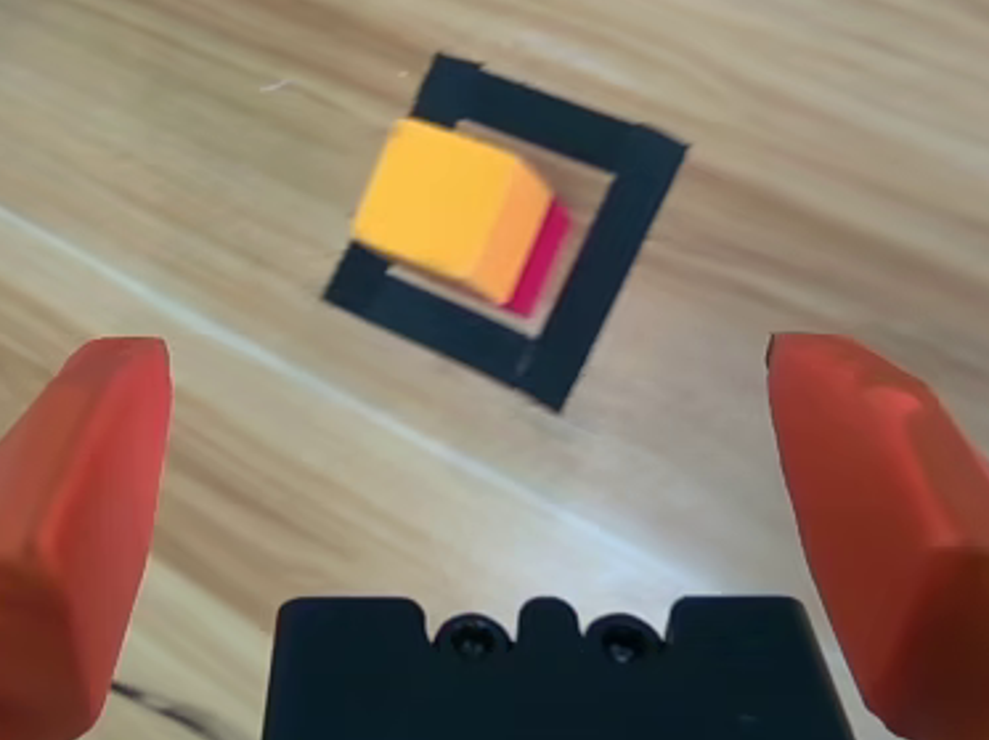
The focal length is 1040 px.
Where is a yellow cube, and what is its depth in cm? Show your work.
Location: (457, 210)
Edge pixels: (375, 173), (534, 241)
Size in the image = √((534 − 375)² + (241 − 173)²) = 173 px
True size ≈ 5.3 cm
Depth = focal length × true size / size in the image = 1040 × 5.3 / 173 = 31.9 cm
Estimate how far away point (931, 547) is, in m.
0.10
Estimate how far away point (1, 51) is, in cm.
46.8
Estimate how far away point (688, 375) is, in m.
0.34
